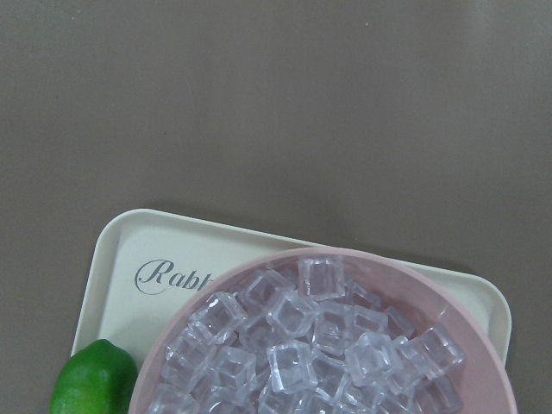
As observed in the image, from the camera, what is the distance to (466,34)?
1.031 ft

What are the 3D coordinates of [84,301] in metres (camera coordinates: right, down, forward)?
(-0.138, 0.067, 0.290)

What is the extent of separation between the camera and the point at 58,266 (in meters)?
0.305

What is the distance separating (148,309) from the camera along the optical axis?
301 millimetres

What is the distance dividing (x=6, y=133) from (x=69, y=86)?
0.198 feet

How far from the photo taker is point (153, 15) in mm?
314

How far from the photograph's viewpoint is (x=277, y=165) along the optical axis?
0.309 m

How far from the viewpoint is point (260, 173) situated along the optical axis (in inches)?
12.16

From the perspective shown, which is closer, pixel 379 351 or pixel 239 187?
pixel 379 351

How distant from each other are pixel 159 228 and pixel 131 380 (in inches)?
4.24

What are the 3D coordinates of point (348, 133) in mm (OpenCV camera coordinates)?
(55, -59, 310)

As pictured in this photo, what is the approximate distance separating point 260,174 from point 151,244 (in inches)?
3.88

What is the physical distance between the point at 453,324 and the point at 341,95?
182 mm

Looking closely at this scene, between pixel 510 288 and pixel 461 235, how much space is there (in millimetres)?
54

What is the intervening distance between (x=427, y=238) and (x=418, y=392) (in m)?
0.116

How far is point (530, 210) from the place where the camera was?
0.308 meters

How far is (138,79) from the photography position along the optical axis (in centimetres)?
31.2

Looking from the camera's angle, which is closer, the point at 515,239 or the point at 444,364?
the point at 444,364

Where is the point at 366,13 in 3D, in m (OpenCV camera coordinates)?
(0.071, -0.154, 0.315)

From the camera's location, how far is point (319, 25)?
31.4 cm

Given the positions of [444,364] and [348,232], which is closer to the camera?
[444,364]
